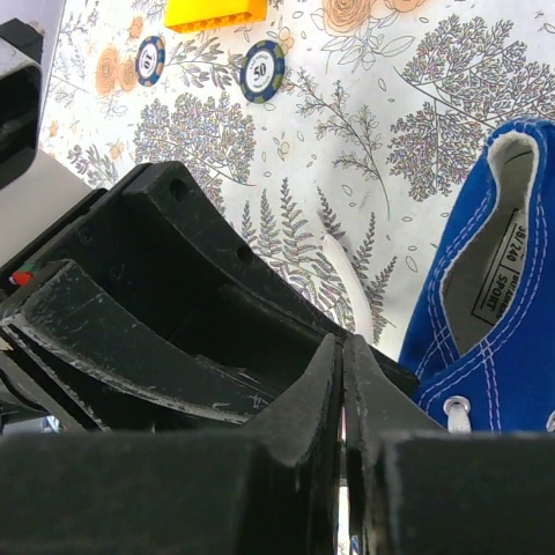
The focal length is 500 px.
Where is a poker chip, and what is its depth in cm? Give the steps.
Position in the image: (261, 72)
Edge pixels: (251, 102), (273, 42)
Apparent size = √((273 − 251)² + (102 − 42)²) = 64 px
Actual size ≈ 4.0 cm
Distance from the camera = focal length × actual size ÷ apparent size = 500 × 4.0 ÷ 64 = 31.2 cm
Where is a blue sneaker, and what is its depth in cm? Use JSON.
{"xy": [531, 254], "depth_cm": 16.0}
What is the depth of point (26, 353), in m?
0.14
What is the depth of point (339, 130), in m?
0.29
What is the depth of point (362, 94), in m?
0.28
